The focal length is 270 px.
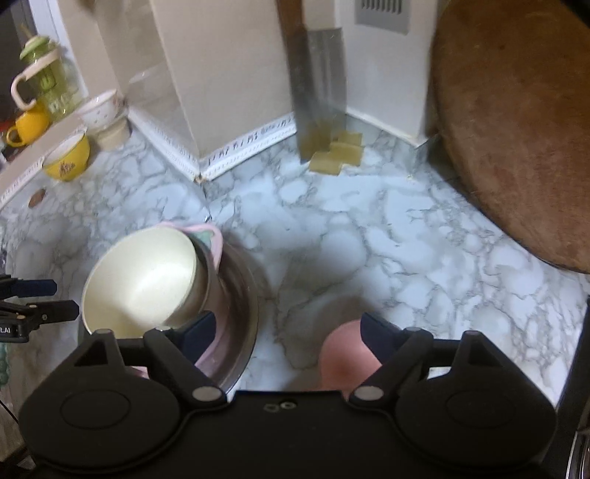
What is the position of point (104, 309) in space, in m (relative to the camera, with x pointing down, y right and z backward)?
(0.052, -0.162, -0.198)

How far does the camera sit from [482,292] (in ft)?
0.826

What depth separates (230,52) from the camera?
233mm

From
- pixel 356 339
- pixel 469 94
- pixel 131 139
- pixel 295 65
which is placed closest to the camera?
pixel 356 339

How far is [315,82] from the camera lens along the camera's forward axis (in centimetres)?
30.9

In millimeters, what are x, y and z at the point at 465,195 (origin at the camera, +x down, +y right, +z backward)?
(-80, 257, -336)

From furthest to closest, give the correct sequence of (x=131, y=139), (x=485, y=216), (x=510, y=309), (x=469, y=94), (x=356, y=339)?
(x=131, y=139)
(x=485, y=216)
(x=510, y=309)
(x=469, y=94)
(x=356, y=339)

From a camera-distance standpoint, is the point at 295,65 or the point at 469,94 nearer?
the point at 469,94

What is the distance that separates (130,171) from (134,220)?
151 millimetres

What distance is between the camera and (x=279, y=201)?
1.158 ft

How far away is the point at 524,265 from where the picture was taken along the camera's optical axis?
262mm

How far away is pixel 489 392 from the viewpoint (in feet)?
0.156

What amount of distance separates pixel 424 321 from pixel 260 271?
18.0 cm

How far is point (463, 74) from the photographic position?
20.3 centimetres

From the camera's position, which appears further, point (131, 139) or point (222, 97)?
point (131, 139)

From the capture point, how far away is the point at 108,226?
0.363 meters

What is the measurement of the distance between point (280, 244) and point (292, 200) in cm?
7.1

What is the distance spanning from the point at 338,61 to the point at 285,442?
0.397 m

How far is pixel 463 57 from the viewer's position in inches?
7.38

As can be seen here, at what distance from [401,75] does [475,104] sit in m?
0.105

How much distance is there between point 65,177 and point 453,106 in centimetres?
71.4

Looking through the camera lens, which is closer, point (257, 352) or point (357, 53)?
point (257, 352)

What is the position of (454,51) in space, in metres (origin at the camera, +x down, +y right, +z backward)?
(-0.209, 0.173, -0.190)
